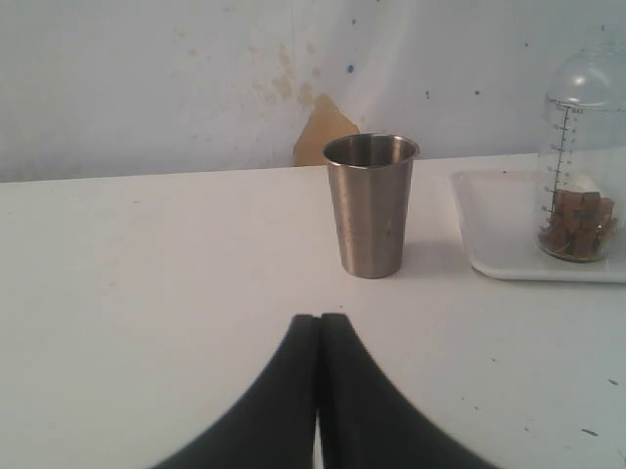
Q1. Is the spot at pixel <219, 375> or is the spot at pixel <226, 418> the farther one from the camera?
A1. The spot at pixel <219, 375>

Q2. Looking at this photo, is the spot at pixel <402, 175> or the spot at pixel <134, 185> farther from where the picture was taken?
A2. The spot at pixel <134, 185>

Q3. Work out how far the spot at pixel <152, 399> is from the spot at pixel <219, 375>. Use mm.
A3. 50 mm

